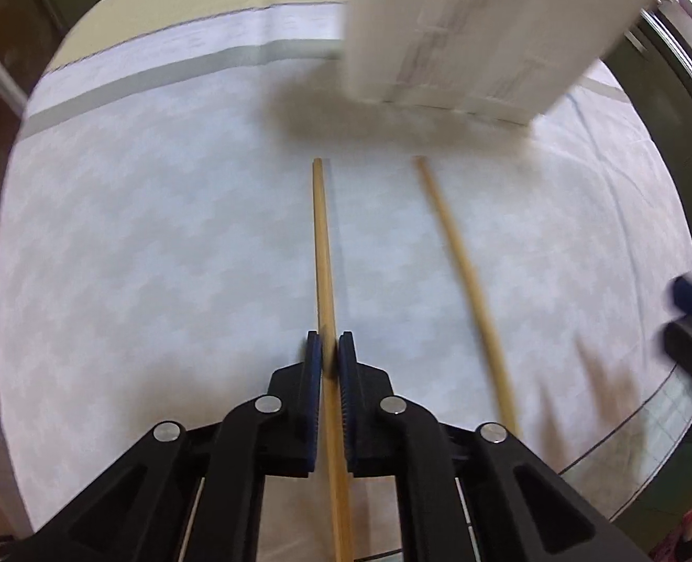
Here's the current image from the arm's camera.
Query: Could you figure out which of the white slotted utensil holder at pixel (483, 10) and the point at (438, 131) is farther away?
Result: point at (438, 131)
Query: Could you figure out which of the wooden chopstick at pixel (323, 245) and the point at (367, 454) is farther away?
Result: wooden chopstick at pixel (323, 245)
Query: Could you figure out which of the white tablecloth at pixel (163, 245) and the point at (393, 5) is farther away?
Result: white tablecloth at pixel (163, 245)
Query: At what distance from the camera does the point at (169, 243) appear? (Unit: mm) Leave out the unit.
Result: 130
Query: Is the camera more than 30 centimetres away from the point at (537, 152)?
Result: no
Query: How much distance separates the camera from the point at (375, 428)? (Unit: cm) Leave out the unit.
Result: 7.5
